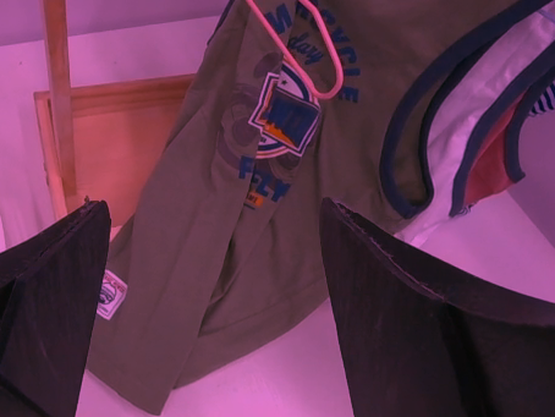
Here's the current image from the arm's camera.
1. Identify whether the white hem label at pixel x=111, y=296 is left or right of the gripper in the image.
left
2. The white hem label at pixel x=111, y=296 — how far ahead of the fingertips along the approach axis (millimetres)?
127
